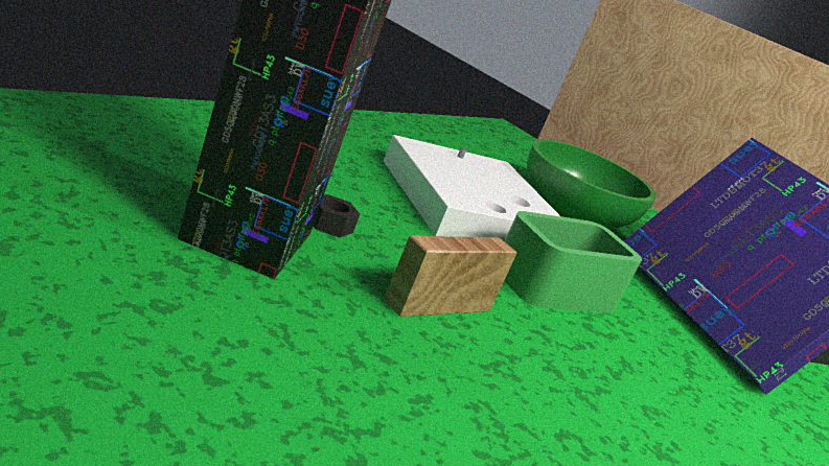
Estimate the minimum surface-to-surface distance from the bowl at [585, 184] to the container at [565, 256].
2.6 in
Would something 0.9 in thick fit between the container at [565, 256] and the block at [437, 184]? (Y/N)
N
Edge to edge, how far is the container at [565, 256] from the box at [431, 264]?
1.5 in
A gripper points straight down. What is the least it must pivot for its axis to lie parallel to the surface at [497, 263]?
0 degrees
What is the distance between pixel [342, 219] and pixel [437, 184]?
4.1 in
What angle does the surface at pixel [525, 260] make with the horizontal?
90 degrees
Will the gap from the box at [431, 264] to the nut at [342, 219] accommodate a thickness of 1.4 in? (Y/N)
Y
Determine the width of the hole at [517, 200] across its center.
0.8 in
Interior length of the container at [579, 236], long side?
2.6 in
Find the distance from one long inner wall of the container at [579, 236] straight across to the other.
1.6 in
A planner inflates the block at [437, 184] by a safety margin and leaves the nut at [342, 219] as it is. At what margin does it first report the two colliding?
2.6 in
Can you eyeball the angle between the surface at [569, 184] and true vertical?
4 degrees
